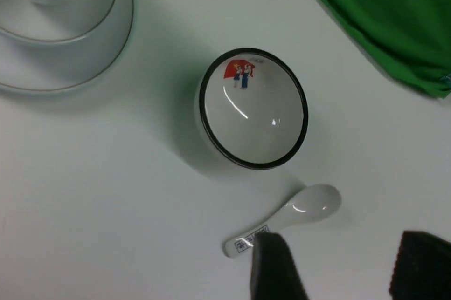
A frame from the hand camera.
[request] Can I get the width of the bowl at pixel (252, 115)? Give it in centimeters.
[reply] roughly 11.1 centimeters
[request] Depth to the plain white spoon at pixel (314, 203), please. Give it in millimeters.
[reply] roughly 462 millimeters
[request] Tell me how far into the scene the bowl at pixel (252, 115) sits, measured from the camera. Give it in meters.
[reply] roughly 0.436 meters
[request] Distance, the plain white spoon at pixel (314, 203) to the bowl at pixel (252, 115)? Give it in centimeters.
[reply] roughly 12.2 centimeters
